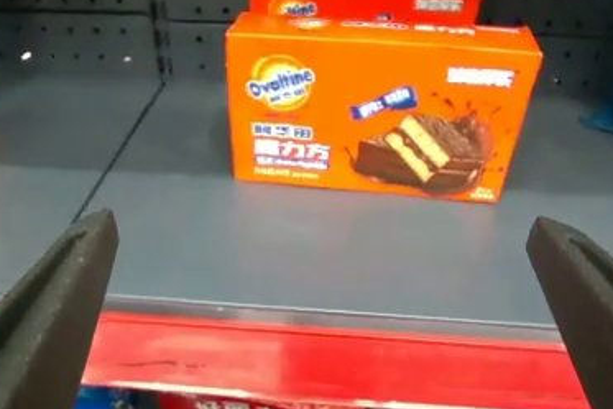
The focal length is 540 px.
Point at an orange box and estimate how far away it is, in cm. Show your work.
Position in the image: (380, 105)
Endpoints: (228, 100), (522, 116)
Span in the image = √((522 − 228)² + (116 − 100)²) = 294 px
Actual span ≈ 17.6 cm
Distance = focal length × actual span / span in the image = 540 × 17.6 / 294 = 32.3 cm
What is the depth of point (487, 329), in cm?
26.4
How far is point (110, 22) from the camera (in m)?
0.477
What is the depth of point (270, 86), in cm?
31.9
